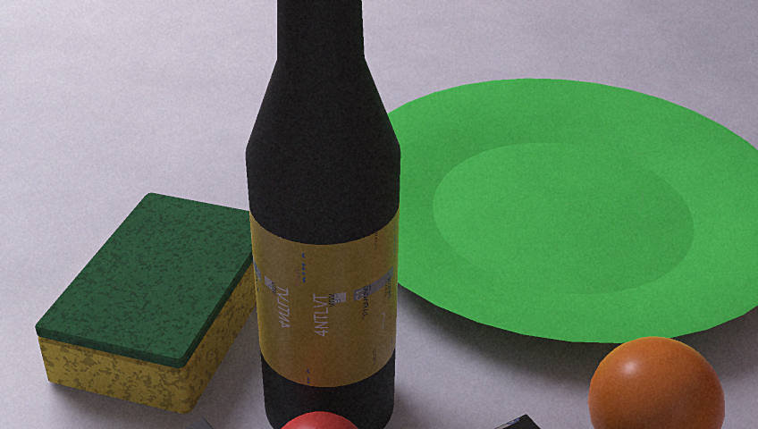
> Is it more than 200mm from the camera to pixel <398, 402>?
Yes
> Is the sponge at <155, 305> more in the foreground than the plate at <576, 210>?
Yes
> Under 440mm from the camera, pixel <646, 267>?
No
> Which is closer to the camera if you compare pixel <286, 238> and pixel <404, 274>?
Pixel <286, 238>
